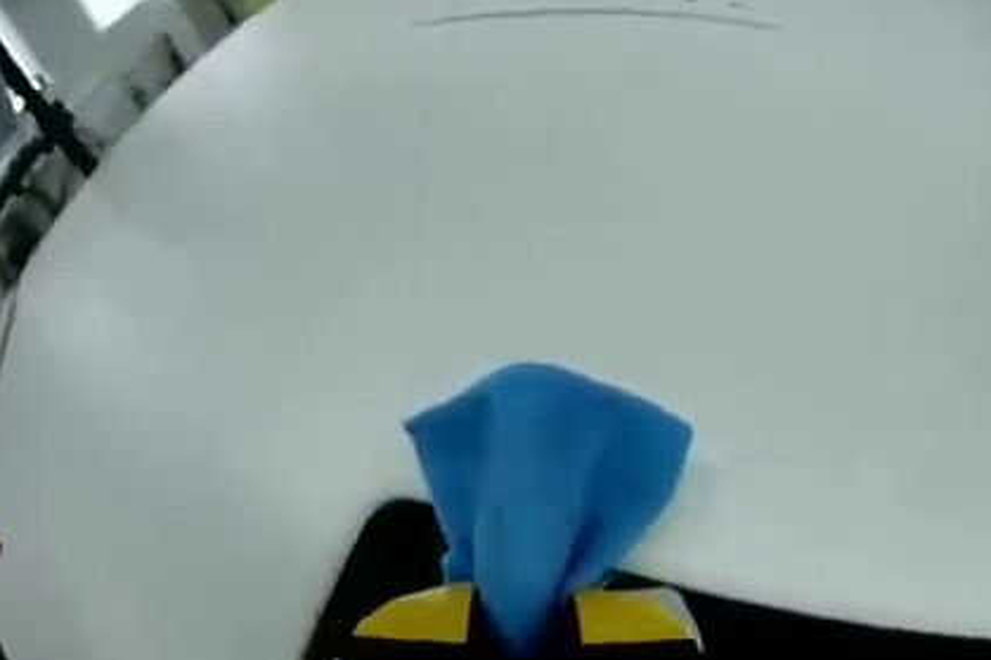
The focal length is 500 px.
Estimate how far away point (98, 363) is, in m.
0.246
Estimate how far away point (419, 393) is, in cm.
17.6
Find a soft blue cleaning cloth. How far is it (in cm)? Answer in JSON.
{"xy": [552, 467], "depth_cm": 10.6}
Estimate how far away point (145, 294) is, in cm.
26.2
